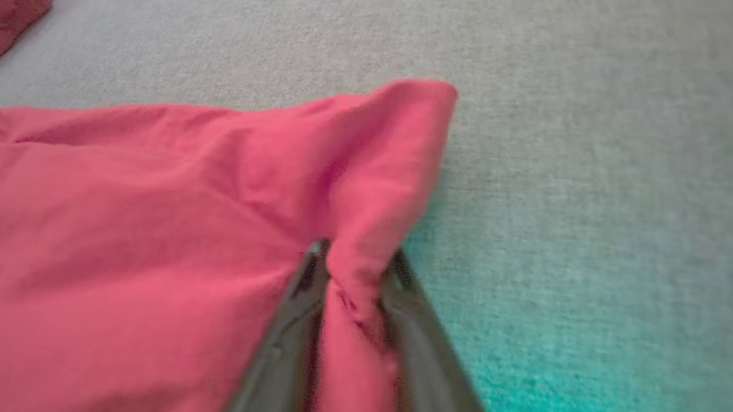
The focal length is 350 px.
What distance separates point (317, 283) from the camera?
3.2 in
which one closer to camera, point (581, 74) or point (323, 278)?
point (323, 278)
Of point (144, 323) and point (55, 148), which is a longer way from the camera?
point (55, 148)
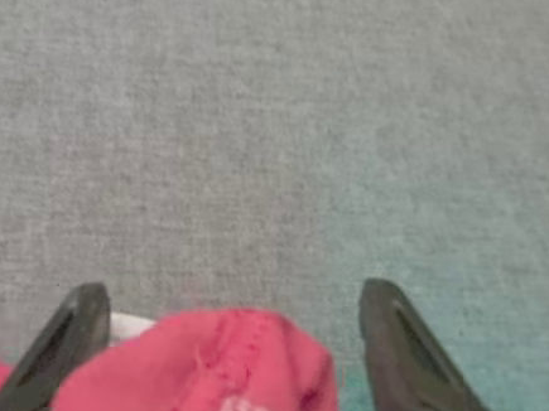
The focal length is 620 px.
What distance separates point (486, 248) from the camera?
5.1 in
